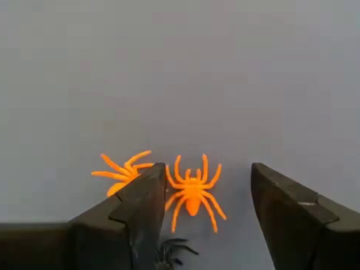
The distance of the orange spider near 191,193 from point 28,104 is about 0.088 m.
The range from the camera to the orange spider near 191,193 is 0.112 m.
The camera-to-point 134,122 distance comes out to 0.118 m.
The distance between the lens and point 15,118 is 0.116 m.
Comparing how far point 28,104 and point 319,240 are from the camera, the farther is point 28,104.
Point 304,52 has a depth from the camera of 0.129 m.
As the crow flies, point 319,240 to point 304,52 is 0.104 m.
